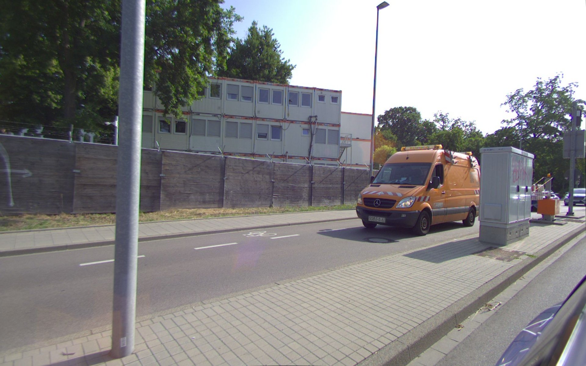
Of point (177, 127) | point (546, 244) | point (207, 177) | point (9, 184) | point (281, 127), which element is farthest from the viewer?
point (177, 127)

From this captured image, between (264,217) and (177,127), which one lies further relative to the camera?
(177,127)

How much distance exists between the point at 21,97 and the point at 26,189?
2178 centimetres

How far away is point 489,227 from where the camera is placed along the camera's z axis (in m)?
7.14

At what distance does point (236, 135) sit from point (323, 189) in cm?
1044

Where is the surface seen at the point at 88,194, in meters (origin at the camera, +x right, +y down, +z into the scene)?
(-6.06, 0.42, 9.15)

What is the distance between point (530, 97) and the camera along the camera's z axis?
60793 millimetres

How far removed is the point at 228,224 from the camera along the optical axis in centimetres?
914

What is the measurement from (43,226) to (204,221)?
3917 millimetres

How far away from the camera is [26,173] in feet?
27.0

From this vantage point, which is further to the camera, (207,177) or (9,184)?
(207,177)

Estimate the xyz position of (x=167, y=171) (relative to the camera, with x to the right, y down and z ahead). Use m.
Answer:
(-4.27, -0.27, 10.62)

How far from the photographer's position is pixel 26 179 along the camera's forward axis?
8.25 metres

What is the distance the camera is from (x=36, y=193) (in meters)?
8.38

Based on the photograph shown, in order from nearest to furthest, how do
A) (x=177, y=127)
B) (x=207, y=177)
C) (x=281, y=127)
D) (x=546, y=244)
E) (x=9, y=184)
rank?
(x=546, y=244)
(x=9, y=184)
(x=207, y=177)
(x=281, y=127)
(x=177, y=127)

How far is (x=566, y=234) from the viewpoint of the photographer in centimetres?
827

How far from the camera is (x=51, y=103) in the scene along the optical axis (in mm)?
24182

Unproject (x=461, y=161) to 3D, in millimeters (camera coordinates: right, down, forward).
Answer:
(5939, -607, 10415)

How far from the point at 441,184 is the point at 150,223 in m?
8.39

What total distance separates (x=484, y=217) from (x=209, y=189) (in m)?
8.96

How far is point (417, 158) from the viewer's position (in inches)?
375

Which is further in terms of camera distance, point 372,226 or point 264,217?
point 264,217

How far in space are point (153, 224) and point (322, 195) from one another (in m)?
9.24
